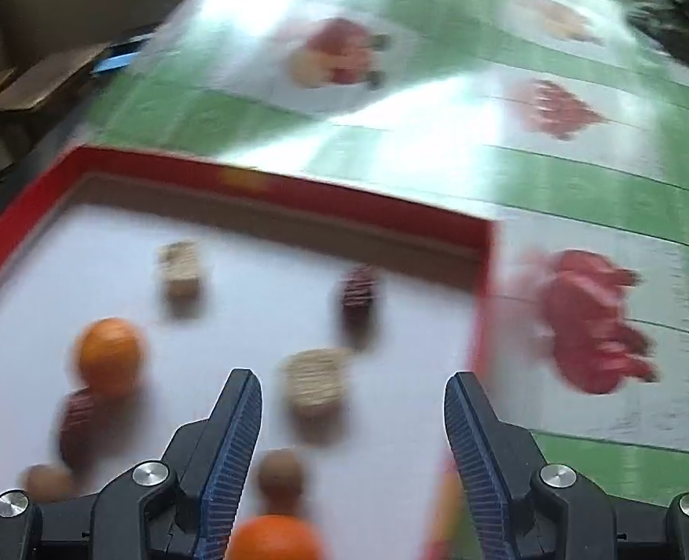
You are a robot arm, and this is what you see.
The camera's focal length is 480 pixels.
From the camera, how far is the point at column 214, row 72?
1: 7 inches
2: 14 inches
2
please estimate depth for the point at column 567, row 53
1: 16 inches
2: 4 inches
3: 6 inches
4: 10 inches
1
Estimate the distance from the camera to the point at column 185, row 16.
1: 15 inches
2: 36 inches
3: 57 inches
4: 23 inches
1
